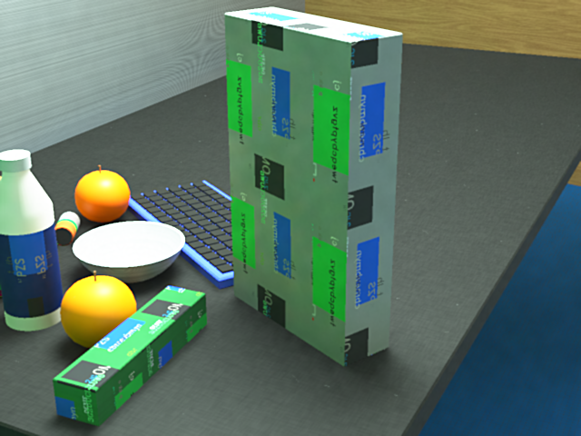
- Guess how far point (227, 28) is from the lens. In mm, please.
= 831
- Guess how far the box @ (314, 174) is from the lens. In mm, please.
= 776
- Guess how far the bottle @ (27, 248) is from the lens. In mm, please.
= 844
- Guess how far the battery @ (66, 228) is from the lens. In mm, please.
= 1064
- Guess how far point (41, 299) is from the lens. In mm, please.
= 869
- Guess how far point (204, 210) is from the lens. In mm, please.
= 1136
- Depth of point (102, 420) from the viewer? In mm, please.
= 729
